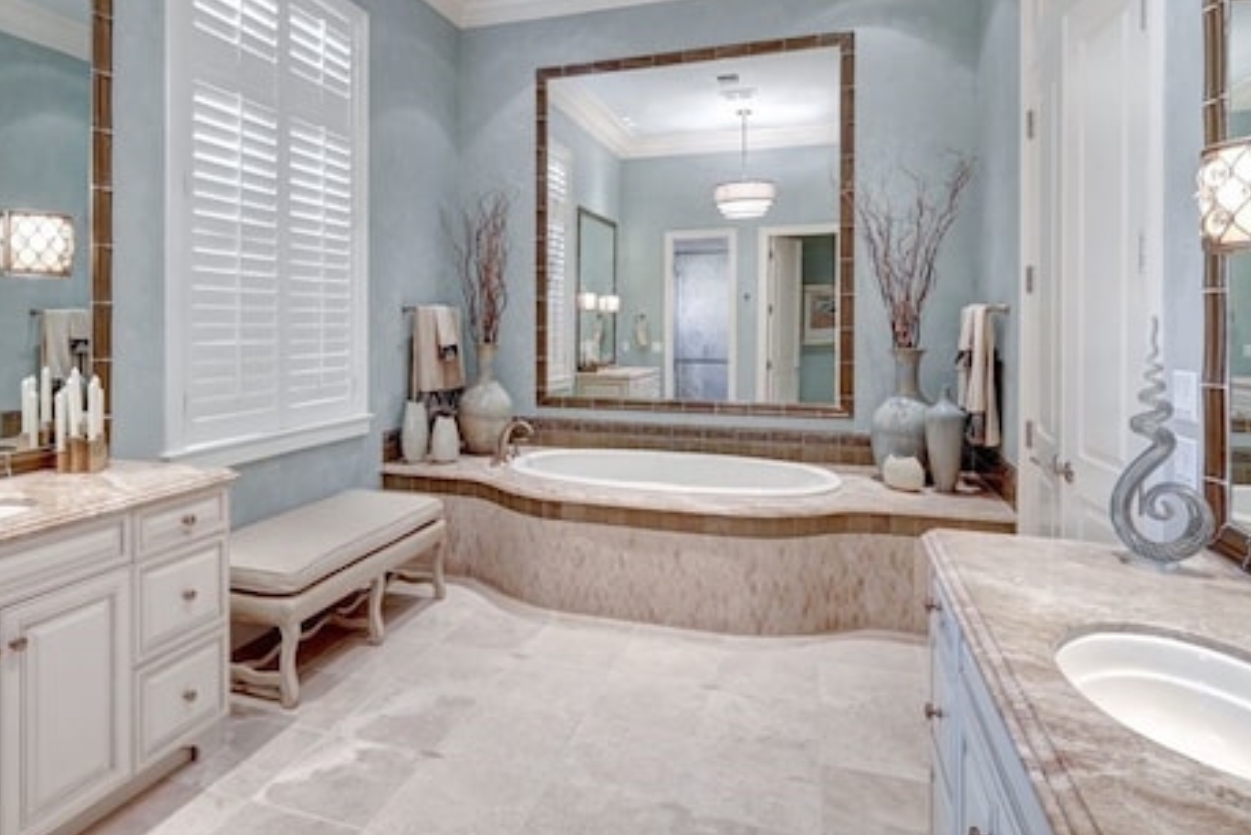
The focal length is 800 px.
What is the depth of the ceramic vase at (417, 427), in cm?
416.0
